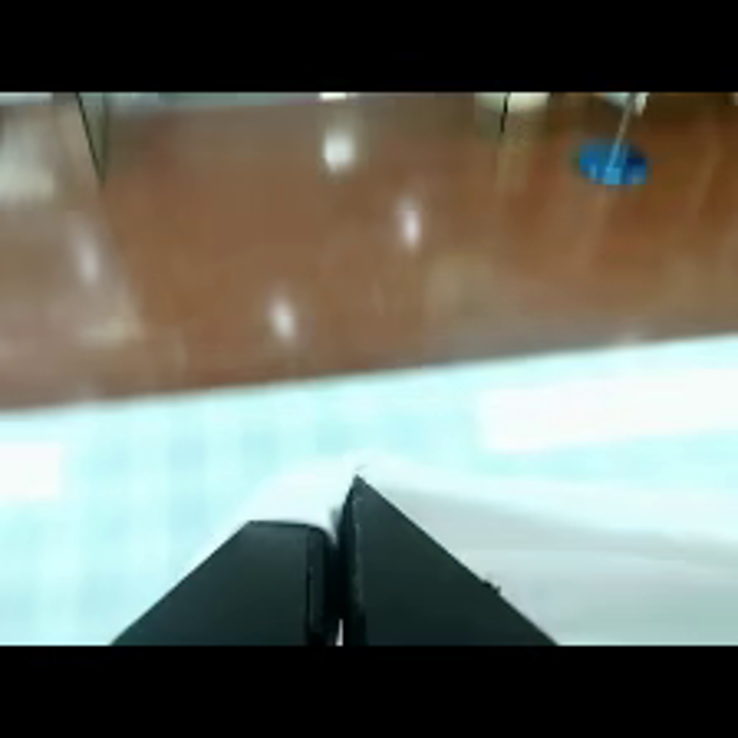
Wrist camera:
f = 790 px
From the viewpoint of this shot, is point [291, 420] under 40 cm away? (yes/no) No
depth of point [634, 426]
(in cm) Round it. 83 cm
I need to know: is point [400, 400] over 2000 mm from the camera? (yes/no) No
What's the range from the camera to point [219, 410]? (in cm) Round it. 84 cm
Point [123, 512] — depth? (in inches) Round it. 30 in
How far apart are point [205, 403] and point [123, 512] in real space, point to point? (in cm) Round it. 15 cm
